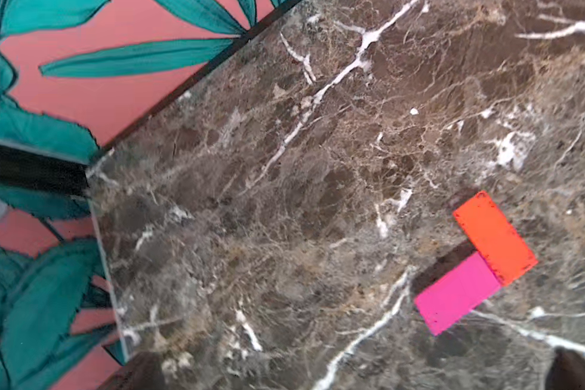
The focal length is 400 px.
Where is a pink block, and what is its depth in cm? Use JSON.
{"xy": [468, 283], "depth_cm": 29.5}
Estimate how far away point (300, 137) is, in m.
0.39
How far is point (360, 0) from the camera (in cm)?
40.3
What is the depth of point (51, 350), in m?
0.39
